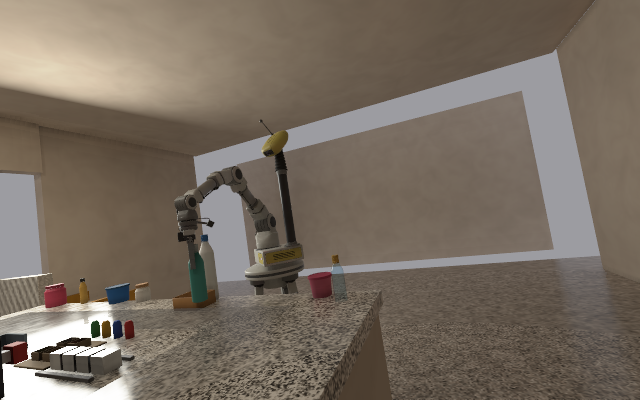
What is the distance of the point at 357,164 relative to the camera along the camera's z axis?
5.780m

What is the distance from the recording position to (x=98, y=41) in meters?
2.183

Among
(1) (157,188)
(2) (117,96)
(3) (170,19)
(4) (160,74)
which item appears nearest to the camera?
(3) (170,19)

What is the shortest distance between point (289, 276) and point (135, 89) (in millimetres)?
2769

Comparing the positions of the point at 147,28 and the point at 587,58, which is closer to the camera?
the point at 147,28

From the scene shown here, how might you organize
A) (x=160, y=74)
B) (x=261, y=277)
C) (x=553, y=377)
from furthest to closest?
1. (x=160, y=74)
2. (x=553, y=377)
3. (x=261, y=277)

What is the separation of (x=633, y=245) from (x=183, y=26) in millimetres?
4469

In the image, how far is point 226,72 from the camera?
9.417 feet

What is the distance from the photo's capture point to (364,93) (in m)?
3.889

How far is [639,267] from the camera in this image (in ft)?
8.668

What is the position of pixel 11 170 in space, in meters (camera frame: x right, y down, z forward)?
(-3.406, -0.326, 3.074)

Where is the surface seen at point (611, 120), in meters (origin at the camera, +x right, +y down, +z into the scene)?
(2.796, -0.762, 2.670)

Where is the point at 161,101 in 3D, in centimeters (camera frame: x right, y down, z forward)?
(-185.8, -115.5, 326.3)

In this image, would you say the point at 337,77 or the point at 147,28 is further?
the point at 337,77

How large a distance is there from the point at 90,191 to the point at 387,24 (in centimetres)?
421.8

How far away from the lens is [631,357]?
1629 mm

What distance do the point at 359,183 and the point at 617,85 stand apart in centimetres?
381.1

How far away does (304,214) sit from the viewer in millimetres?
6226

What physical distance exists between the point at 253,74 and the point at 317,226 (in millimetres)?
3729

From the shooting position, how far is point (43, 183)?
10.990ft

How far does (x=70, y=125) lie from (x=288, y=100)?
2.770 m

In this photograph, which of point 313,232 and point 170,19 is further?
point 313,232

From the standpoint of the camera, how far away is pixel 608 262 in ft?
10.240
